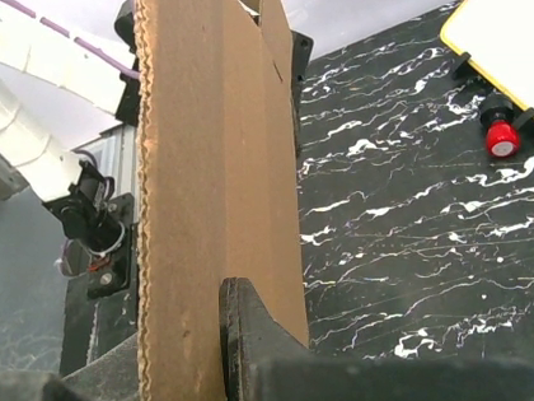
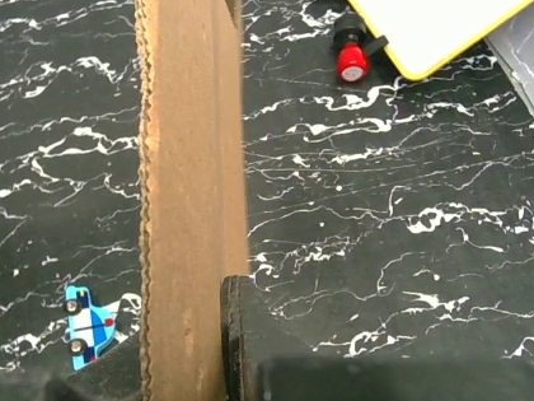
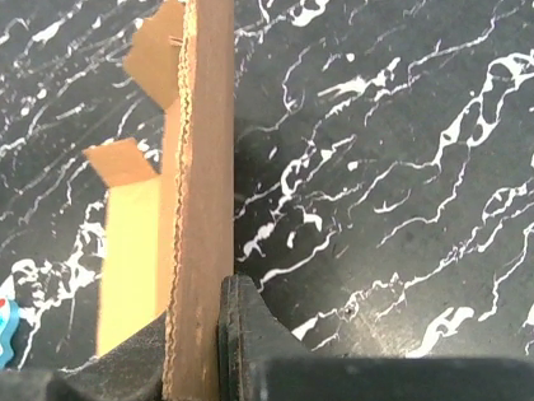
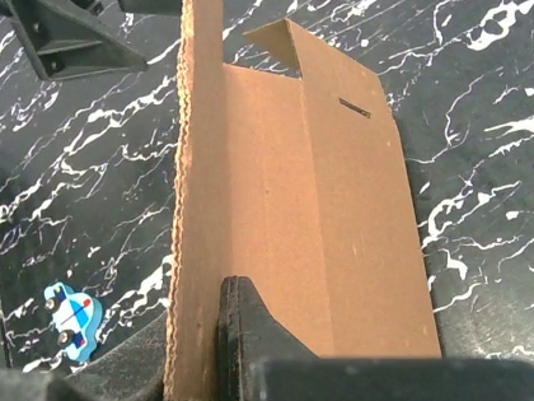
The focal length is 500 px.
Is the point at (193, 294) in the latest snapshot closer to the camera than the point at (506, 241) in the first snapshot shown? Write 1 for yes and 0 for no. 1
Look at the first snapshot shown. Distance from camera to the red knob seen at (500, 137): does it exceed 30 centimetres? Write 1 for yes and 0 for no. 1
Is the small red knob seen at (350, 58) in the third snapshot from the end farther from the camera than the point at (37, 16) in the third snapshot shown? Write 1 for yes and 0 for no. 1
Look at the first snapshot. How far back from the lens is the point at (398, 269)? About 58.0 centimetres.
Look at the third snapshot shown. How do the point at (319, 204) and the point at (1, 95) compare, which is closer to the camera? The point at (319, 204).
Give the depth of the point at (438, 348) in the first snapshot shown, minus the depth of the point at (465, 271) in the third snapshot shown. 19.1 centimetres.
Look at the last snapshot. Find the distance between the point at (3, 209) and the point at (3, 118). About 13.6 centimetres.
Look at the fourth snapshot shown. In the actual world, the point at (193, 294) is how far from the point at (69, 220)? About 45.2 centimetres.
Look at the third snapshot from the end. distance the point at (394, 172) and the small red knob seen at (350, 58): About 14.5 centimetres.
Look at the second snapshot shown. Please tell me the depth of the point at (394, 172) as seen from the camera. About 56.2 centimetres.
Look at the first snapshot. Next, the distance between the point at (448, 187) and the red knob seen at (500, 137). About 8.2 centimetres.
